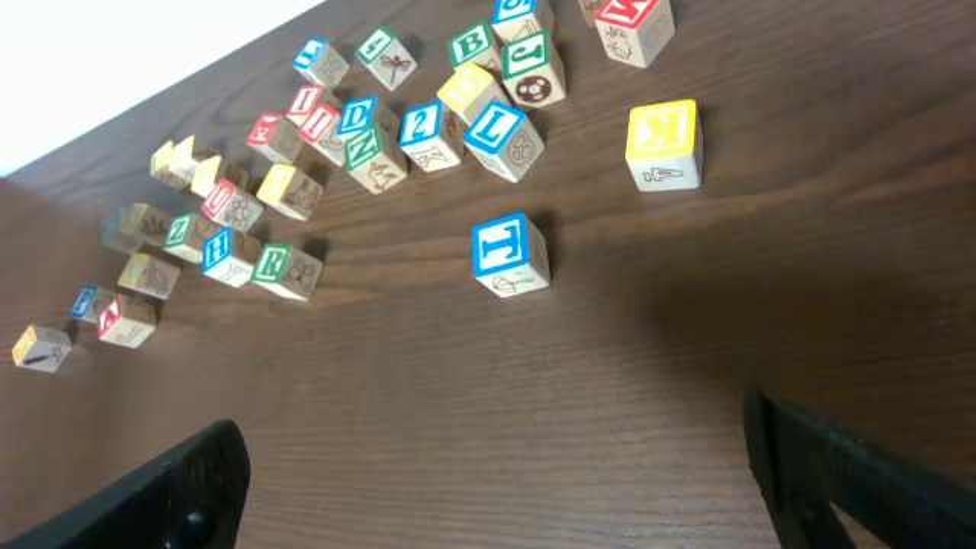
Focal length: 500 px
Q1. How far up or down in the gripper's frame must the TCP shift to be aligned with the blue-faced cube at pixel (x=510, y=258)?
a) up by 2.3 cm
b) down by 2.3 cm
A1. b

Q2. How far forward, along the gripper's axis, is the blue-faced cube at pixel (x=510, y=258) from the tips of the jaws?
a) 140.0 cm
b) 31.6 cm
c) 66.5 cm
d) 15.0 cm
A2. d

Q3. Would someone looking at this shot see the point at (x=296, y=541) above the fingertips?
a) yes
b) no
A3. b

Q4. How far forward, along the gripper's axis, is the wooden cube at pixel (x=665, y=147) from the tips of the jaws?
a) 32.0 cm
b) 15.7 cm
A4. b

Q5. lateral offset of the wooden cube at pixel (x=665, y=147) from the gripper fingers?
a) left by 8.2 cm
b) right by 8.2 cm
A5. b

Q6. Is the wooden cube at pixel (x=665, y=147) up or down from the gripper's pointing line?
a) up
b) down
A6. a

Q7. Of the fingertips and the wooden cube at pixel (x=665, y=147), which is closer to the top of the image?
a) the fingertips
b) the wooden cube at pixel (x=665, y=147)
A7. b

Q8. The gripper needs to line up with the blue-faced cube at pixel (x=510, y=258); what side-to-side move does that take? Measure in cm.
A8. Right by 1.2 cm

